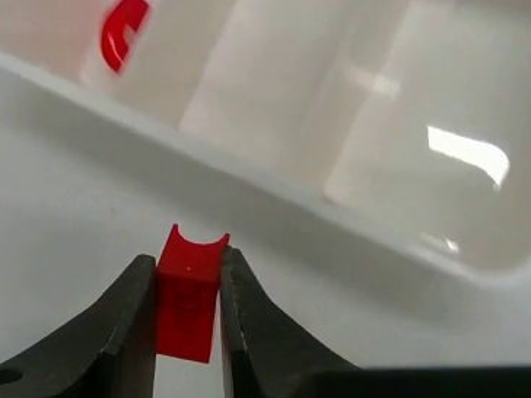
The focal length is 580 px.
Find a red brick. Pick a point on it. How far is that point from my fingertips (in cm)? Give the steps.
Where the fingertips would meet: at (189, 264), depth ≈ 14.9 cm
Red brick: at (188, 299), depth ≈ 15.3 cm
Ahead = object depth − fingertip depth = 15.3 − 14.9 = 0.4 cm
Right of the fingertips ≈ 0.0 cm
Down from the fingertips ≈ 1.0 cm
Straight-line distance = √(ahead² + right² + down²) = √(0.4² + 0.0² + 1.0²) = 1.1 cm
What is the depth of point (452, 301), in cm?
25.3
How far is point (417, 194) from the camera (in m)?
0.26
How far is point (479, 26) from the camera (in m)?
0.26
